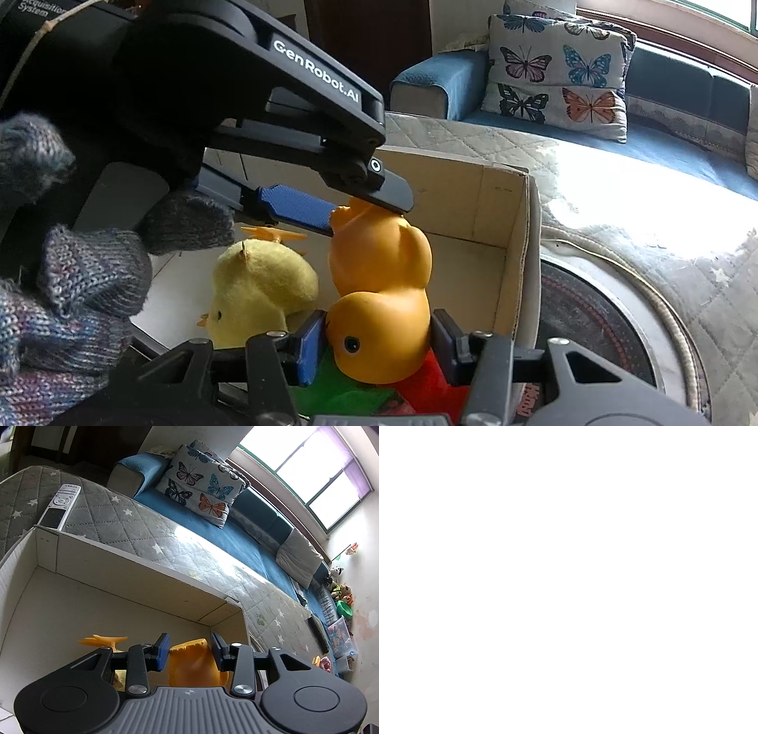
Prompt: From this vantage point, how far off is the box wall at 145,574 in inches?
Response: about 7.6 inches

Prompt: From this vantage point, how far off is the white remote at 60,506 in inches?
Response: about 9.4 inches

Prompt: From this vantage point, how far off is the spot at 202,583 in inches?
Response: about 8.7 inches

